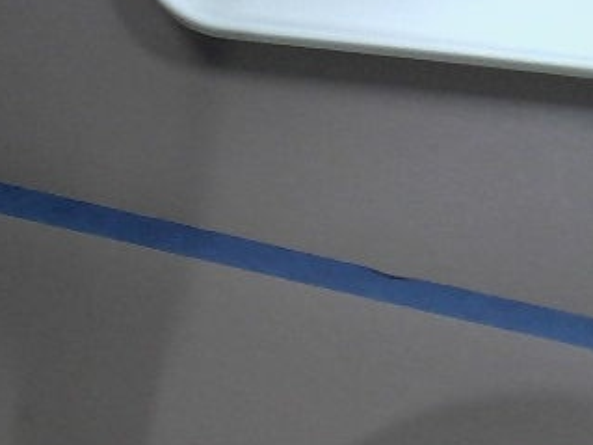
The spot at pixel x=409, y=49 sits 29.0 cm from the camera.
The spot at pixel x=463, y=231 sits 29.0 cm from the camera.
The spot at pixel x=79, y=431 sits 26.3 cm from the camera.
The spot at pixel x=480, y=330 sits 28.4 cm from the camera.
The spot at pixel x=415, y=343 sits 28.1 cm from the camera.
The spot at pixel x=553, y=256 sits 29.2 cm from the camera.
